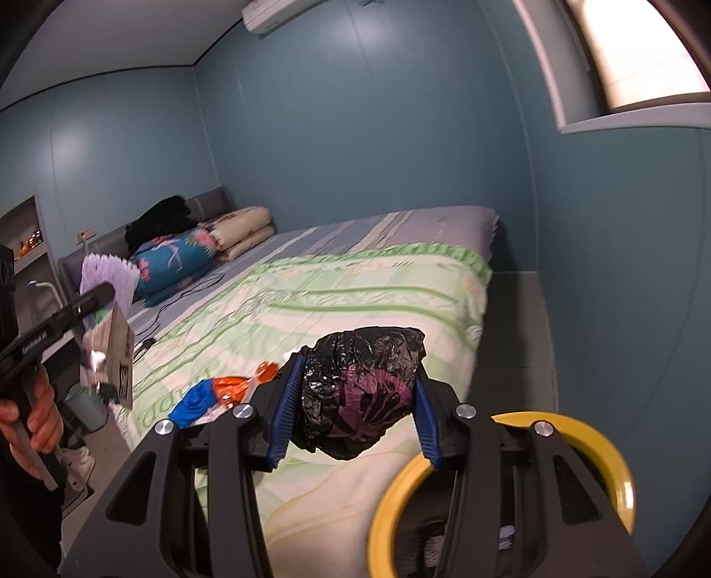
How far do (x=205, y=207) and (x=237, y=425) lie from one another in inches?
106.96

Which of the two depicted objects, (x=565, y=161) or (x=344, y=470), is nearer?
(x=344, y=470)

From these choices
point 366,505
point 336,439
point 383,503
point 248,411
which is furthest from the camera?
point 366,505

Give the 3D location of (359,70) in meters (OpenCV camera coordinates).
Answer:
(0.030, -1.454, 1.384)

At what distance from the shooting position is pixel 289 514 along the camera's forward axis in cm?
23.4

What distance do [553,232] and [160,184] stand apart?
2903 millimetres

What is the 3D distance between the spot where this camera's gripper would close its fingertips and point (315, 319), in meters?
0.556

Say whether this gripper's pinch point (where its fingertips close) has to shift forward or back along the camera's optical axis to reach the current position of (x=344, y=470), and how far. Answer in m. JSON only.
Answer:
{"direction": "forward", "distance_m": 0.152}

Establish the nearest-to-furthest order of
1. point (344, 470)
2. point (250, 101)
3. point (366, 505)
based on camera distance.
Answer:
1. point (366, 505)
2. point (344, 470)
3. point (250, 101)

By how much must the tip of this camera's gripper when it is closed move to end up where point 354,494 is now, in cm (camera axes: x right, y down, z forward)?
(-0.2, 20.2, 12.3)

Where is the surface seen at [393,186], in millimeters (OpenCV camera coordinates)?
(253, -683, 1727)

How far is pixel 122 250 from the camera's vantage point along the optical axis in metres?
1.538

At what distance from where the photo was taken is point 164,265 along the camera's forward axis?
1400 mm

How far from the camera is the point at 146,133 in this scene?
65.44 inches

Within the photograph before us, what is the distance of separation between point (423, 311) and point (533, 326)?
0.915 meters

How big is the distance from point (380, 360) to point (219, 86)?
2.995 meters

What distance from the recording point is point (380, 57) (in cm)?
127.7

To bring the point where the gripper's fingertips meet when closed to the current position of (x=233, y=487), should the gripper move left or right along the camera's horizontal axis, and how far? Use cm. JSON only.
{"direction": "left", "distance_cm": 2.9}

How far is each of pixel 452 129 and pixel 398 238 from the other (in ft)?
2.740

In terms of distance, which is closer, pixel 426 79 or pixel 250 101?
pixel 426 79

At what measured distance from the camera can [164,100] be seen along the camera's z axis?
1.718 m

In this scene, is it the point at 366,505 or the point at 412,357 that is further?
the point at 366,505

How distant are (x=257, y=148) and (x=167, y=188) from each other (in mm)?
936

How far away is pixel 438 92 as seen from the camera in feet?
4.159

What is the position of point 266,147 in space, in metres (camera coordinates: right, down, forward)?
(-0.752, -1.197, 2.008)

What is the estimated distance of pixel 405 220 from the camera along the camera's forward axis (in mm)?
1508

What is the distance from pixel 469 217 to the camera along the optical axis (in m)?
1.270
